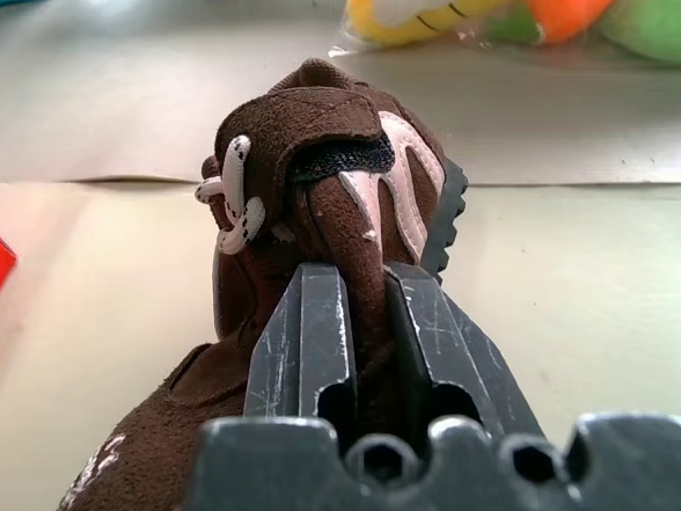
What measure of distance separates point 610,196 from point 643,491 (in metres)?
0.161

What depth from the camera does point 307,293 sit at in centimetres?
8.1

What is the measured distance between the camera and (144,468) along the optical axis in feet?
0.251

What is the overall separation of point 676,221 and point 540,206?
47mm

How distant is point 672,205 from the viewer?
6.95 inches

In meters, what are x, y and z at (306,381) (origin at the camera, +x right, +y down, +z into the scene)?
(-0.005, 0.017, 0.062)

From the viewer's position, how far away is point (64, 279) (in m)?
0.180

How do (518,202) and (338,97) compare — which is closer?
(338,97)

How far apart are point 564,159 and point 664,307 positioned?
0.075 meters

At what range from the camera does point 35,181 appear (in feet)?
0.722

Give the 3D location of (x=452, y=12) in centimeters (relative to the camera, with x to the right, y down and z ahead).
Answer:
(5.6, -12.2, 22.9)

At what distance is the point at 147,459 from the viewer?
0.078 metres

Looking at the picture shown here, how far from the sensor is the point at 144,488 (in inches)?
2.91

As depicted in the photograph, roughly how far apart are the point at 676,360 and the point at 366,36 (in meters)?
0.207

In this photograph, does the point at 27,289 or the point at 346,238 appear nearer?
the point at 346,238

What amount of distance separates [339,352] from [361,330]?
0.059 feet

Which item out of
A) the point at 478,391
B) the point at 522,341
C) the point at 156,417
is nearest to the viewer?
the point at 478,391

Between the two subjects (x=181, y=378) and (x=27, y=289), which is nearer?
(x=181, y=378)

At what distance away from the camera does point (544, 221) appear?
176mm

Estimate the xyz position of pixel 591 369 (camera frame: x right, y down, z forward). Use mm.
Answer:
(76, 34, 140)

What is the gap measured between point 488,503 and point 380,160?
0.071 meters

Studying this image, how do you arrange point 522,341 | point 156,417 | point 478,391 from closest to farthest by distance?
point 478,391, point 156,417, point 522,341

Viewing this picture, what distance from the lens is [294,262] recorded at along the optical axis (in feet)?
0.327
